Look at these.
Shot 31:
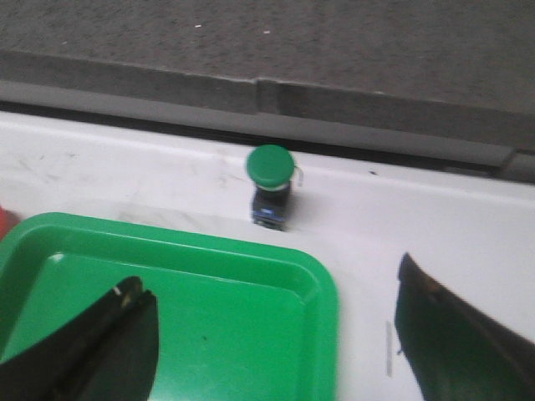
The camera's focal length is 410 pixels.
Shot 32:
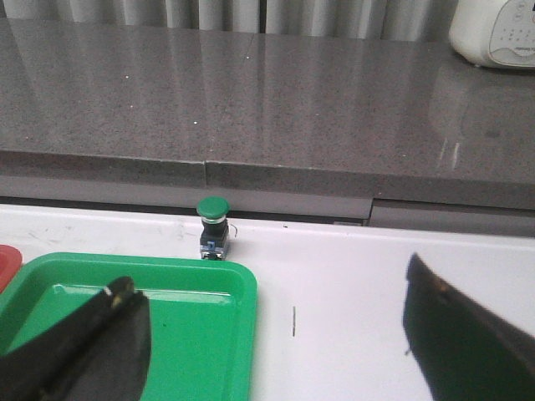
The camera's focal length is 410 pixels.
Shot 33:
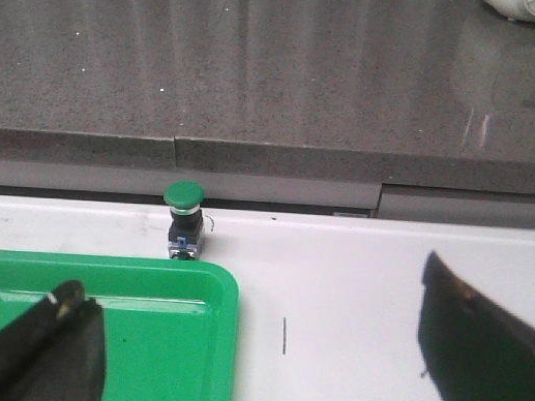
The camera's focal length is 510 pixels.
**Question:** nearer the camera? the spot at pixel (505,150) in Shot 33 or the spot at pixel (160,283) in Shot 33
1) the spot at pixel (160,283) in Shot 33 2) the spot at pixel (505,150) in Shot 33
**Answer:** 1

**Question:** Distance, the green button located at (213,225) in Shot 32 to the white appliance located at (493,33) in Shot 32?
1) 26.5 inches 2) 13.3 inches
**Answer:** 1

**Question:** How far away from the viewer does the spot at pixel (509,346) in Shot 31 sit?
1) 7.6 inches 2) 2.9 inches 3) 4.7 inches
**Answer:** 2

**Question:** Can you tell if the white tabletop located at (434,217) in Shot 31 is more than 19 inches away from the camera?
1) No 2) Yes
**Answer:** 1

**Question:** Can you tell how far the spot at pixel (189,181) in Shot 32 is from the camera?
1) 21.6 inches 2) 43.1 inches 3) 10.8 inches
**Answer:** 1

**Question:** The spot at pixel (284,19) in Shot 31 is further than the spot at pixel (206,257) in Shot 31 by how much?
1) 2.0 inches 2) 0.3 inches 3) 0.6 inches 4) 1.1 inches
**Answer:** 1

